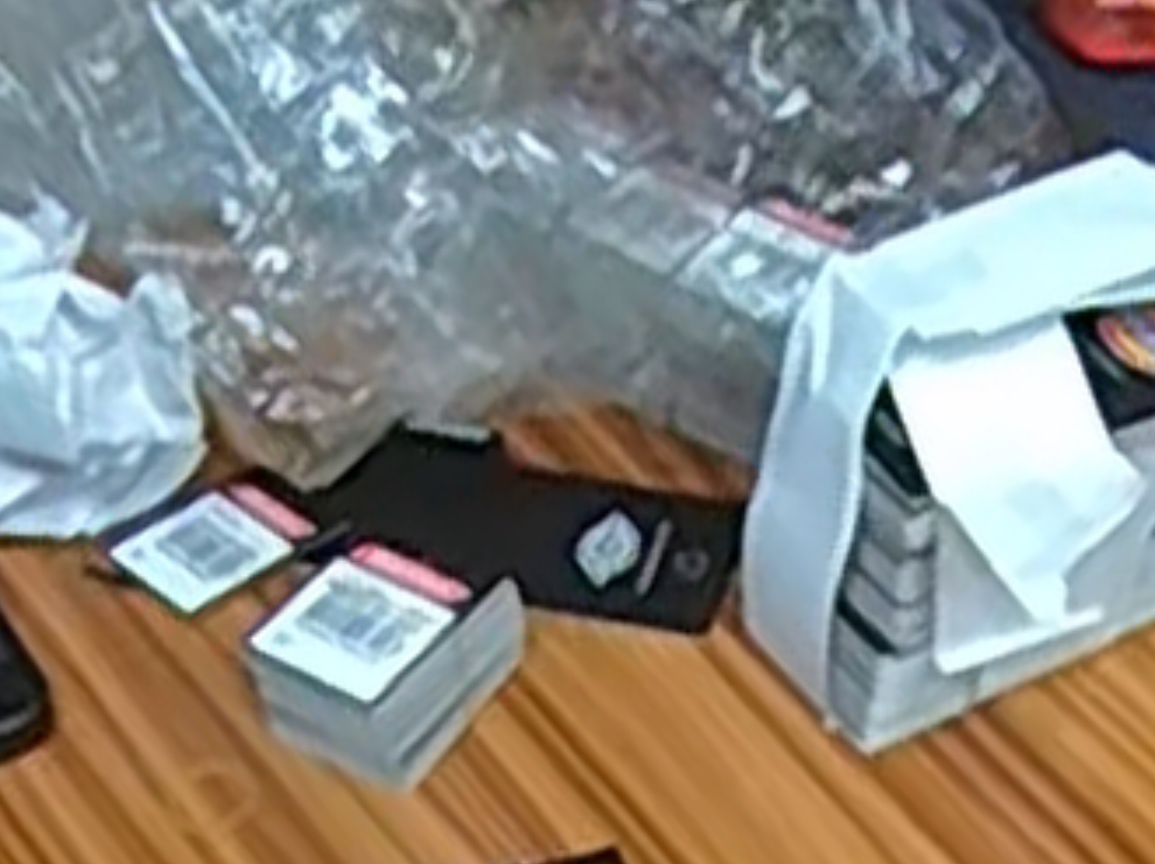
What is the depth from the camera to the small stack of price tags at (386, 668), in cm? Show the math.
Edge pixels: (506, 581), (345, 773)
Physical size across the view ~ 5.7 cm
Size in pixels = sqrt((506 - 345)**2 + (773 - 581)**2) = 251 px
Focal length ~ 2540 px
Distance from the camera = focal length * physical size / size in pixels = 2540 * 5.7 / 251 = 57.7 cm
